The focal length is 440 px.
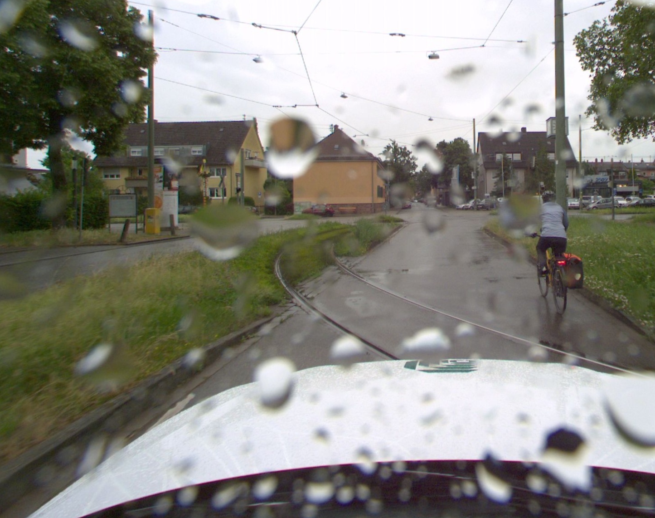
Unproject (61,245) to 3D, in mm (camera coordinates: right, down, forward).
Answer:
(-9321, -682, 19035)

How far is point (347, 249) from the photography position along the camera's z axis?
1307cm

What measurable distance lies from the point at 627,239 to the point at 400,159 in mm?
70391

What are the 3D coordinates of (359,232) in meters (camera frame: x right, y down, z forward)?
(1.17, -0.88, 15.24)

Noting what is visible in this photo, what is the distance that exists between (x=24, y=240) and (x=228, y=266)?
1469 cm

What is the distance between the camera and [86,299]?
603cm

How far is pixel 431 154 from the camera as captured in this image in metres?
75.3

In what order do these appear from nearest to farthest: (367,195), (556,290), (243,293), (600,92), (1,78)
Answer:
(556,290) → (243,293) → (1,78) → (600,92) → (367,195)

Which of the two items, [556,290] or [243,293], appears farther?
[243,293]

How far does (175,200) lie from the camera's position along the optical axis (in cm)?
2794

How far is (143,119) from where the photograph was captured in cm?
2128

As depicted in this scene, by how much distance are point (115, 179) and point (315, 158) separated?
27.9 m

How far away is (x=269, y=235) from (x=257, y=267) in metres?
7.59

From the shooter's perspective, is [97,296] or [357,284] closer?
[97,296]

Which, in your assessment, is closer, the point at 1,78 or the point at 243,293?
the point at 243,293

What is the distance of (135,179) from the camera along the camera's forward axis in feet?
212

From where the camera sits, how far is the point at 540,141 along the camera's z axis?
6515 cm

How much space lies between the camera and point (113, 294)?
5917 millimetres

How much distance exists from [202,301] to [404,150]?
240 feet

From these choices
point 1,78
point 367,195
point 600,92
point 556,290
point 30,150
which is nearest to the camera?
point 556,290

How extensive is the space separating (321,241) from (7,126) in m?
12.1

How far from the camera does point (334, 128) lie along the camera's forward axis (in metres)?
58.2

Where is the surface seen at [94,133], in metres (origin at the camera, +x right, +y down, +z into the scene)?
(-10.14, -5.74, 22.35)
